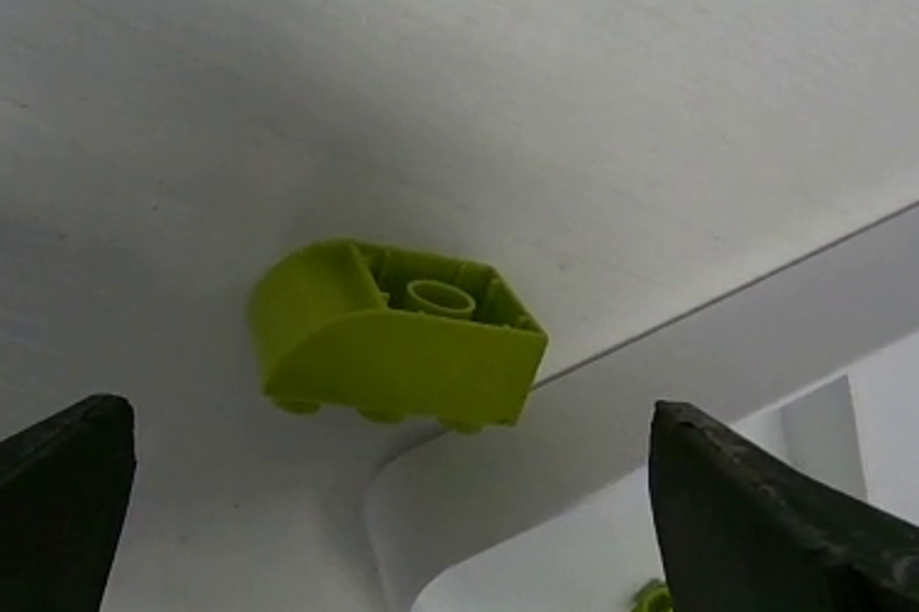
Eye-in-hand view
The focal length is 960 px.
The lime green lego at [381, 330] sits 6.3 inches from the camera.
